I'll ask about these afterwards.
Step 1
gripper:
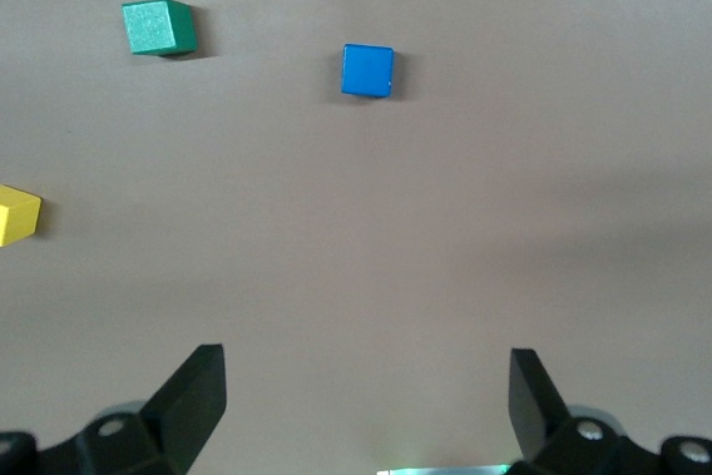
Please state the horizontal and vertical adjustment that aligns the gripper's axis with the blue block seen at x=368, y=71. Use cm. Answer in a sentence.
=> The in-plane displacement between the gripper axis and the blue block seen at x=368, y=71 amounts to 2 centimetres to the left and 13 centimetres up.
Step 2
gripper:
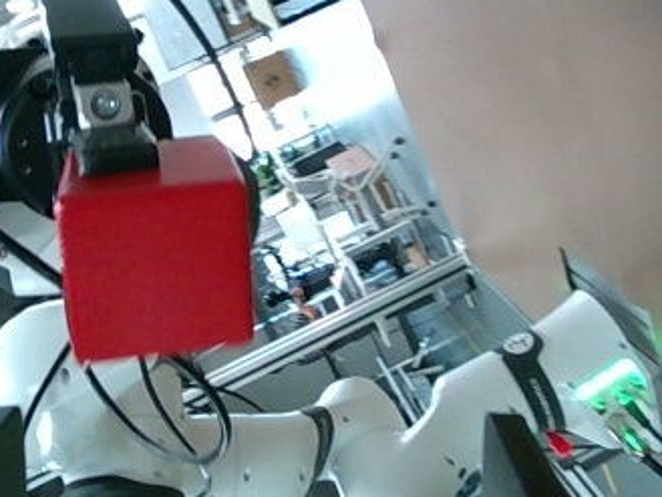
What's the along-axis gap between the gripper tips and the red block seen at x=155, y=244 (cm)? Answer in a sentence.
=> Ignoring sideways offset, the red block seen at x=155, y=244 is ahead of the fingertips along the tool axis by 4 centimetres.
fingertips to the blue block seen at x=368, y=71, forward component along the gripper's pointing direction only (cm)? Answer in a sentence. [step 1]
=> Depth-wise, along the approach, the blue block seen at x=368, y=71 lies in front of the fingers by 34 centimetres.
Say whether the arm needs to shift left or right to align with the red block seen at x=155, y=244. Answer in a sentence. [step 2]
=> Measured against the claw, the red block seen at x=155, y=244 lies left.
